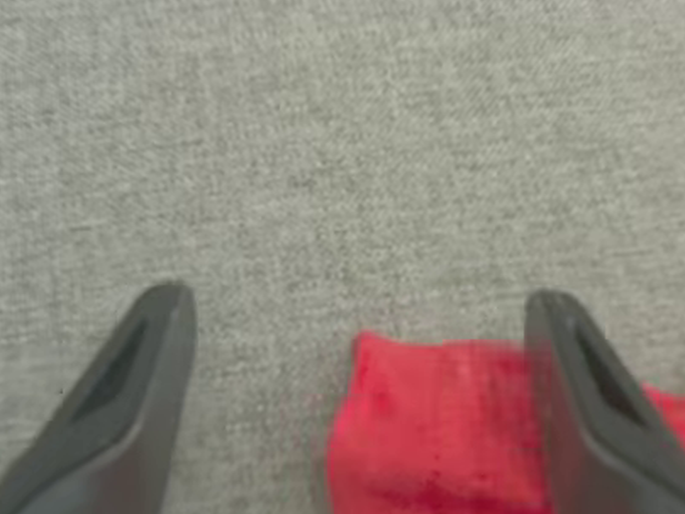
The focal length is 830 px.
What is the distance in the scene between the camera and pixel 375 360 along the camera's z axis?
0.356ft

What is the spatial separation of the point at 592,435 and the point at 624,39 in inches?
3.17

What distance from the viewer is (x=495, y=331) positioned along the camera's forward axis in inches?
4.49

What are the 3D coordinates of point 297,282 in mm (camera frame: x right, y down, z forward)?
(-6, 4, 114)

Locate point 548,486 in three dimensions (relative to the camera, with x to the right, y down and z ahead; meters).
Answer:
(0.023, 0.026, 0.093)

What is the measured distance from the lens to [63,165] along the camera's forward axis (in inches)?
4.69

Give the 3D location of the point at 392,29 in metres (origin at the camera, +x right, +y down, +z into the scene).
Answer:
(0.008, -0.037, 0.134)

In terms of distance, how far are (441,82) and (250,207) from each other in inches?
1.47

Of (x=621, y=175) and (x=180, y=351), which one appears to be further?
(x=621, y=175)

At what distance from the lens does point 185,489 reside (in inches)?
4.01

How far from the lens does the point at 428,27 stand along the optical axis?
135 mm

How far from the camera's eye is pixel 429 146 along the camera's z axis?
0.411 ft

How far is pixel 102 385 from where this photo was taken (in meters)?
0.087

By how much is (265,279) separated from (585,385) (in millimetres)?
46

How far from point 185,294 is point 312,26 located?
0.178ft

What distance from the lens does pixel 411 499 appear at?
0.103 metres

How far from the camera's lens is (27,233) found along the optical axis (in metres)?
0.114

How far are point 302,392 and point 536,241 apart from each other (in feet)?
0.133

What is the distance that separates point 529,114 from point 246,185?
46 millimetres

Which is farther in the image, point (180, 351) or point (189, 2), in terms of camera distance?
point (189, 2)
